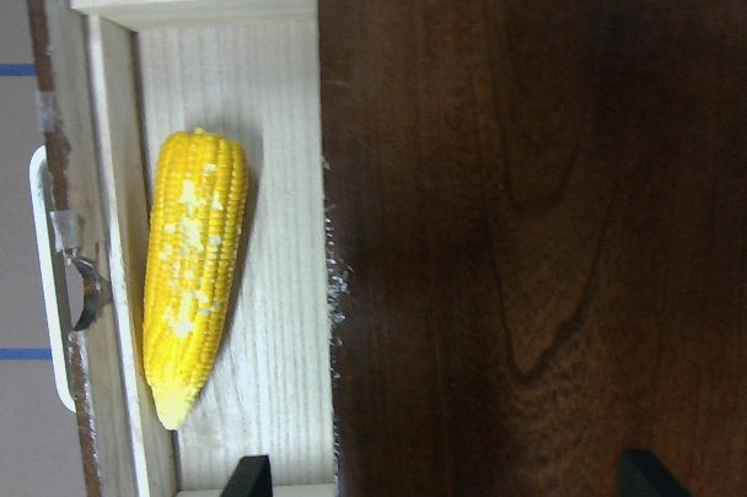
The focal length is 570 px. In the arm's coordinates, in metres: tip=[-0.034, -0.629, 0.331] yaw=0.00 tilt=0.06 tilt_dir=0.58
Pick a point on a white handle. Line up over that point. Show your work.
White handle: at (53, 270)
Where the gripper would land: (409, 356)
Error right in the image ≈ -0.206 m
Error up in the image ≈ 0.042 m
Image right, in the arm's axes = (cos(yaw), sin(yaw)) = (cos(0.00), sin(0.00)) = (1.000, 0.000)
Image up, in the arm's axes = (-sin(yaw), cos(yaw)) = (0.000, 1.000)
Move = error right × image right + error up × image up = -0.206 × (1.000, 0.000) + 0.042 × (0.000, 1.000) = (-0.206, 0.042) m
Target = tip + move = (-0.034, -0.629) + (-0.206, 0.042) = (-0.240, -0.587) m
Length of the move = √((-0.206)² + 0.042²) = 0.210 m
Lined up already (within 0.02 m)? 0.210 ≥ 0.02, so no
